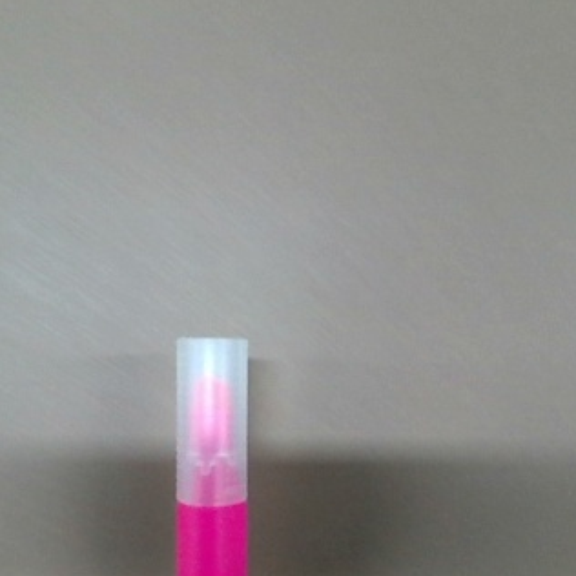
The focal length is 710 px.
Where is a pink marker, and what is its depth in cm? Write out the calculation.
Location: (212, 509)
Opposite edges: (177, 568), (246, 569)
Apparent size = √((246 - 177)² + (569 - 568)²) = 69 px
Real size ≈ 1.4 cm
Depth = focal length · real size / apparent size = 710 · 1.4 / 69 = 14.4 cm
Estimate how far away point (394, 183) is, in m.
0.18
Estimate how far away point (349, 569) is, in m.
0.17
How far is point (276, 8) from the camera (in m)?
0.18
